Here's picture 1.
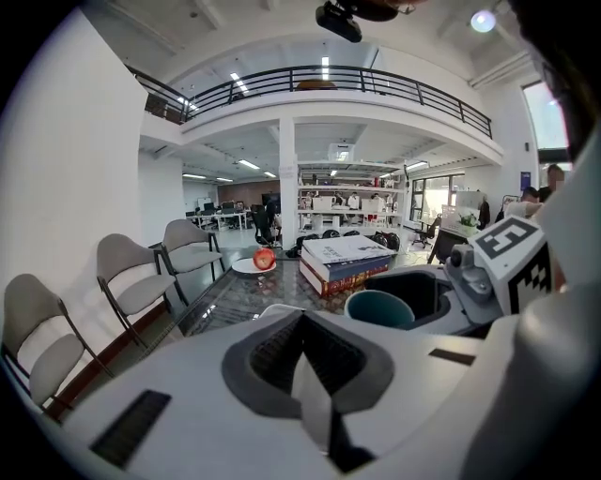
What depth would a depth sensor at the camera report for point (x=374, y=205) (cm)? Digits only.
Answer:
225
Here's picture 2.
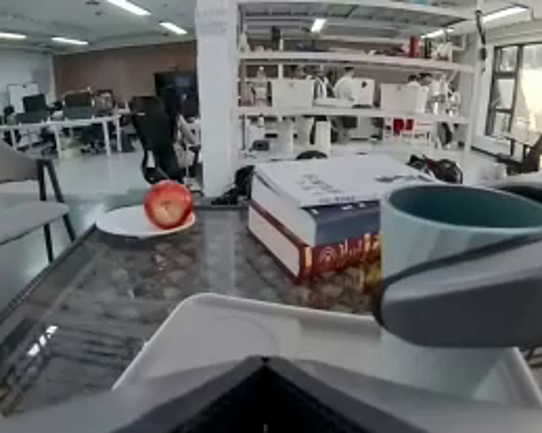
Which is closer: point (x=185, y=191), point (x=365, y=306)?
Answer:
point (x=365, y=306)
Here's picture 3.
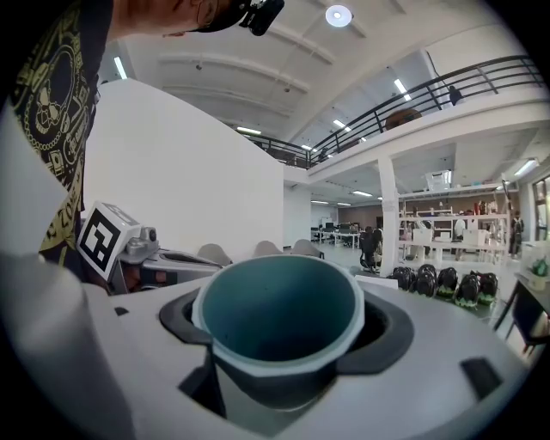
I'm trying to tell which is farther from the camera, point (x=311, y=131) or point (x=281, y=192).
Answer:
point (x=311, y=131)
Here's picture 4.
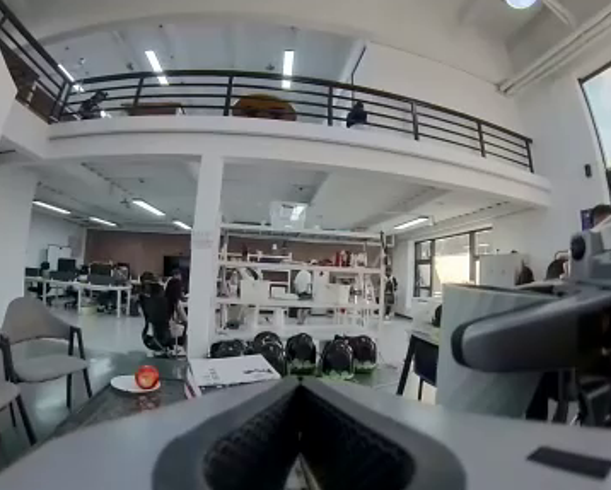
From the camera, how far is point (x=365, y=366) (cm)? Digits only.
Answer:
256
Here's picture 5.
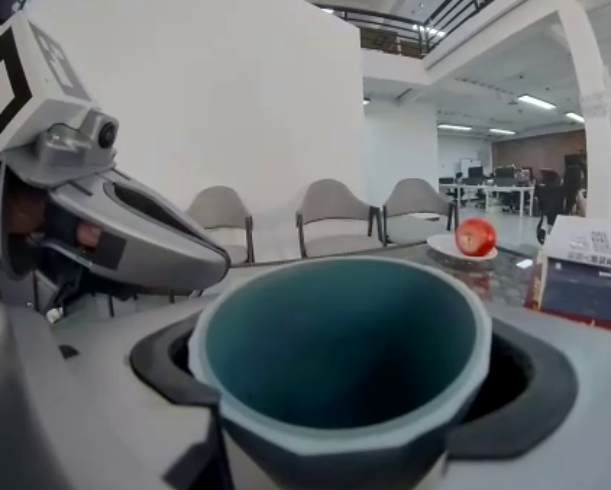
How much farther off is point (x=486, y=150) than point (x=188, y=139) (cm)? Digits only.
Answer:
339
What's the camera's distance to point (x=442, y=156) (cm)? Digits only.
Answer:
496
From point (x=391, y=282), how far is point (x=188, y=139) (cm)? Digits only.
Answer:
160
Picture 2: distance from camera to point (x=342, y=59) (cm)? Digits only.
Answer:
212
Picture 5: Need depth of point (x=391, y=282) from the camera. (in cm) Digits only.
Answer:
9
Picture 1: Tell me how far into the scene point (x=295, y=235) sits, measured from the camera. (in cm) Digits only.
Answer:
250
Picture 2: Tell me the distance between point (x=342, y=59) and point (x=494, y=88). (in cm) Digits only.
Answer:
606
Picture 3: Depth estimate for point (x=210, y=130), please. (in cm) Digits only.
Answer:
152
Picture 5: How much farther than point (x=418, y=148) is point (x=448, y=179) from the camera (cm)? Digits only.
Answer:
99
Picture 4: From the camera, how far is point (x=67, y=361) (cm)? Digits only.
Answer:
113
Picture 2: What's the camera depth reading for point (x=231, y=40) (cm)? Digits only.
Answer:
211
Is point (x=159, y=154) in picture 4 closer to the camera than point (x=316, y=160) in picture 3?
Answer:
Yes
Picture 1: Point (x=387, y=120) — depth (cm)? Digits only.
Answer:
174
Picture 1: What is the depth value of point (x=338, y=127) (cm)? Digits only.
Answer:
258
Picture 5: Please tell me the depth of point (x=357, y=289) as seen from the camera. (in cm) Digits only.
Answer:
10
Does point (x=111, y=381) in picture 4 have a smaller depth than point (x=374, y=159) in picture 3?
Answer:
Yes
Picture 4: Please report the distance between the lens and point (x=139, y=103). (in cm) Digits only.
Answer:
287
